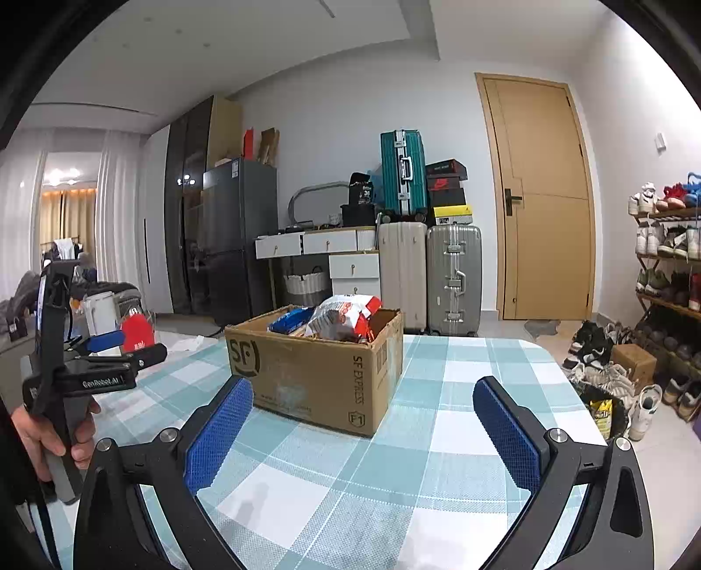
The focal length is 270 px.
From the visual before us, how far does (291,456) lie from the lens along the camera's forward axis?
23.3 centimetres

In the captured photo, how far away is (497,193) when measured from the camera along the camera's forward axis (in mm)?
1874

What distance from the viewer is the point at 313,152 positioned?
221.3cm

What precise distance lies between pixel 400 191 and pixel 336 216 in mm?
596

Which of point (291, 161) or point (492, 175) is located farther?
point (291, 161)

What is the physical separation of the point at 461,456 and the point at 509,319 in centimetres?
219.1

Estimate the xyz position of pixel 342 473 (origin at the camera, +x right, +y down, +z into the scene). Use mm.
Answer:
(-18, 155, 210)

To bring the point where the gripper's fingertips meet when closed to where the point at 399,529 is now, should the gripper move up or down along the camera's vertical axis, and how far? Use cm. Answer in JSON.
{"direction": "down", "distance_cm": 13.1}

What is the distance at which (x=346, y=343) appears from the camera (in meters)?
0.25

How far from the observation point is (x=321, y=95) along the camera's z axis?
2.06 m

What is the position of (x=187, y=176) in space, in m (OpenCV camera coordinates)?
(-1.829, -1.329, 2.148)

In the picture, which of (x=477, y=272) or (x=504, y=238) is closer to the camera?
(x=477, y=272)

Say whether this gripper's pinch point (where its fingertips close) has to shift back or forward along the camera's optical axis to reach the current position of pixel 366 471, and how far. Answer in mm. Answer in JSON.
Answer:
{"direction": "forward", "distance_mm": 84}

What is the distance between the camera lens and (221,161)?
1998 millimetres

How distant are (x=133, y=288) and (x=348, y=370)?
202.6 cm

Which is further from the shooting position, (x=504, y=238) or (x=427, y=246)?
(x=504, y=238)

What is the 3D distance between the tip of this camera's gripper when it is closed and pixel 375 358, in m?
0.12

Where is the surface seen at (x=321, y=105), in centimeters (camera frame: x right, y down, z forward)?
(-39.1, -194.1, 208.1)

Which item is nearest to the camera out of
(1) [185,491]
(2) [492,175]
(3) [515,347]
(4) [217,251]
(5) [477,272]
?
(1) [185,491]

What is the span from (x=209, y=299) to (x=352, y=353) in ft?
8.56

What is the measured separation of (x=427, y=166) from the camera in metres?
1.75

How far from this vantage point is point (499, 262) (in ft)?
6.55

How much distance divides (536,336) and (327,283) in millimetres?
1616

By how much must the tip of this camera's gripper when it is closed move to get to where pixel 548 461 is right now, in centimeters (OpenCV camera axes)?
(5.2, 0.8, -7.7)

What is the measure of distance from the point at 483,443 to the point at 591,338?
5.513ft

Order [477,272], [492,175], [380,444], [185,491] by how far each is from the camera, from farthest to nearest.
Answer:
[492,175] → [477,272] → [380,444] → [185,491]

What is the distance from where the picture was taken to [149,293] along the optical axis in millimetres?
2646
